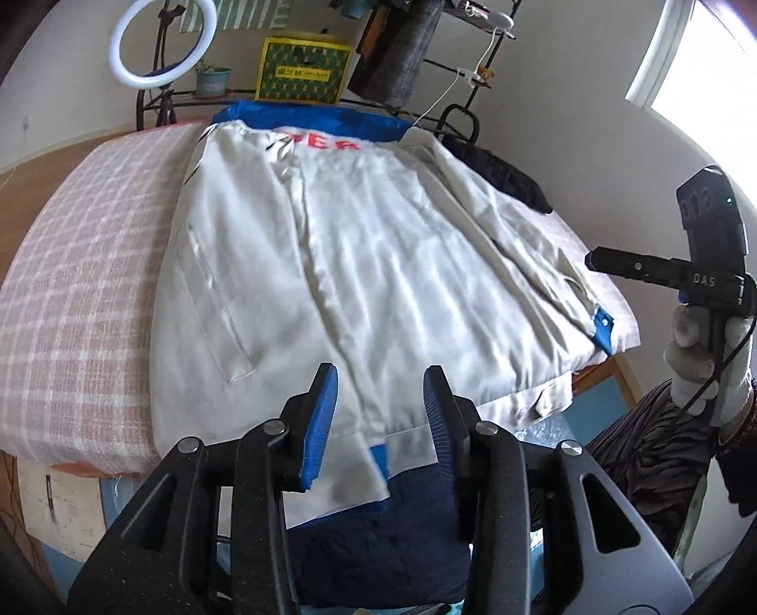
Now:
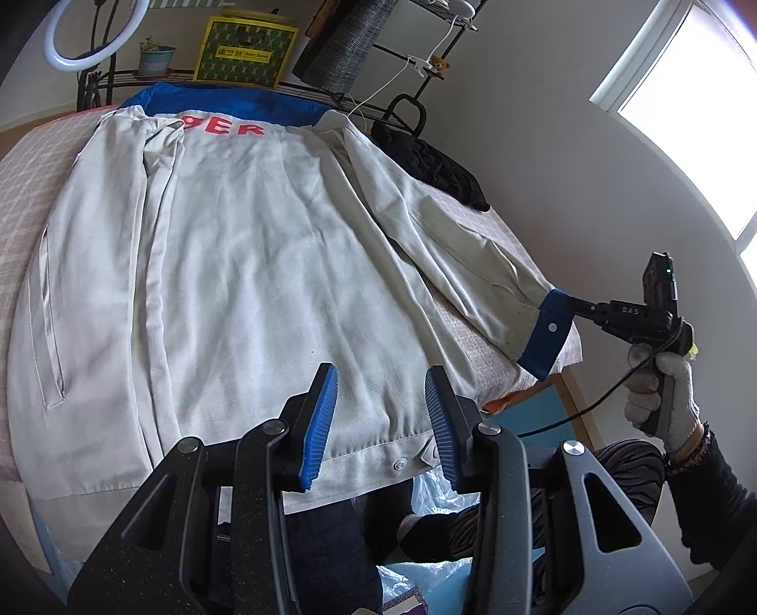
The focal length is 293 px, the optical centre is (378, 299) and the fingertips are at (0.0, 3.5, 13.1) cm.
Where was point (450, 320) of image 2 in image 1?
[542, 303]
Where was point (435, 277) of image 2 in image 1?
[527, 269]
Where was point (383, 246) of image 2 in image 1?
[488, 244]
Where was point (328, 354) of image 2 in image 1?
[467, 327]
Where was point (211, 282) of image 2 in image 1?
[368, 272]
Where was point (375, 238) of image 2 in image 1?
[481, 238]
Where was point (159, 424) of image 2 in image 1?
[357, 381]
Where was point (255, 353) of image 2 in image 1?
[420, 325]
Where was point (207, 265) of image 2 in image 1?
[361, 259]
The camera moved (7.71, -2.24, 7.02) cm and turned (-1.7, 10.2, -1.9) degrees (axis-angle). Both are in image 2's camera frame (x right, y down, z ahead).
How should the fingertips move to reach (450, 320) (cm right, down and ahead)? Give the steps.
In image 1: (542, 303)
Lens distortion: too large to triangulate
Estimated depth ≈ 32.2 cm
Right of the camera ≈ 8.1 cm
Down from the camera ≈ 2.3 cm
From the fingertips = (right, down, depth) - fingertips = (8.1, 2.3, 32.2) - (0.0, 3.5, 13.1) = (8.1, -1.2, 19.1) cm
Between the fingers? no
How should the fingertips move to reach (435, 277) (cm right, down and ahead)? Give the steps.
In image 1: (527, 269)
Lens distortion: too large to triangulate
Estimated depth ≈ 33.6 cm
Right of the camera = (x - centre x) × depth / focal length = (435 - 378) × 33.6 / 293 = 6.5 cm
Down from the camera = (y - centre y) × depth / focal length = (277 - 299) × 33.6 / 293 = -2.5 cm
From the fingertips = (right, down, depth) - fingertips = (6.5, -2.5, 33.6) - (0.0, 3.5, 13.1) = (6.5, -6.0, 20.5) cm
Between the fingers? no
